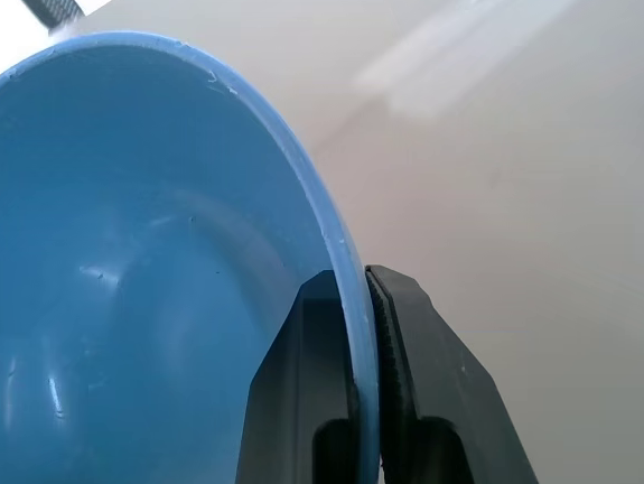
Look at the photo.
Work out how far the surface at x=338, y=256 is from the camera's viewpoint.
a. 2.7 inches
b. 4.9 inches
a
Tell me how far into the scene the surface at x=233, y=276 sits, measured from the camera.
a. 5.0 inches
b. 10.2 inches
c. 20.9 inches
a
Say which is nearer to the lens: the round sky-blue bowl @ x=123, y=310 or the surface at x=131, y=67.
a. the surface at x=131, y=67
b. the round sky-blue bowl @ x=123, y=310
a
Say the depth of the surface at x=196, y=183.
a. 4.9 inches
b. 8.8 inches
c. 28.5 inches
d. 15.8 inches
a
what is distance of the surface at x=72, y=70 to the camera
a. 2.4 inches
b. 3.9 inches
b
